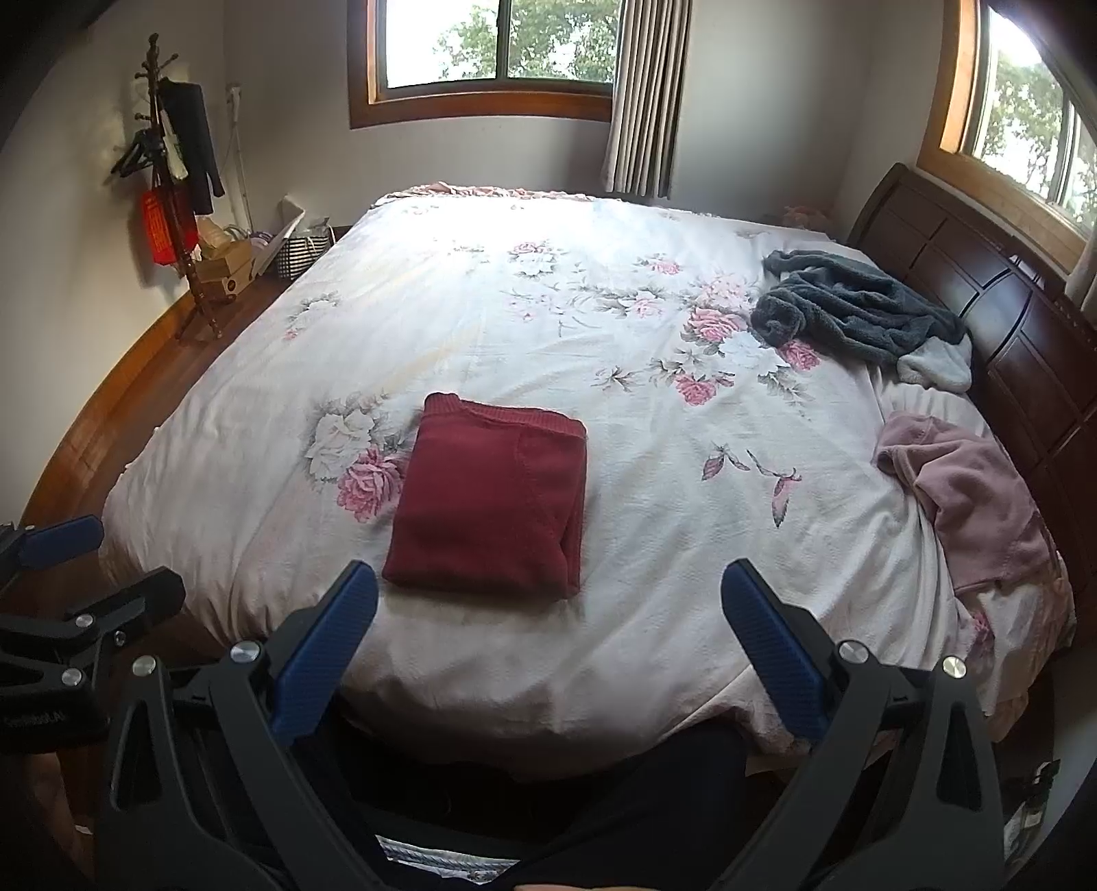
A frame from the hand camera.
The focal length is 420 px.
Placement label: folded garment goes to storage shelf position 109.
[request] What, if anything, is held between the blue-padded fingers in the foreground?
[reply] The blue-padded fingers in the foreground are open and are not holding anything.
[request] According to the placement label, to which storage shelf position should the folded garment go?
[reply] The folded garment should go to storage shelf position 109.
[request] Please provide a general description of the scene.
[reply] The scene shows a bedroom with a large bed covered by a white spread with pink flowers, on which several garments are lying. Two windows with wooden frames let in daylight, and a stand with hanging items is in the corner. Gripper fingers with blue pads are visible in the foreground.
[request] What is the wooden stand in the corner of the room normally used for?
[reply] It is normally used for hanging coats, bags and similar items.
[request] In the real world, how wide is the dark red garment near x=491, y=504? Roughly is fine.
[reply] About 24 cm
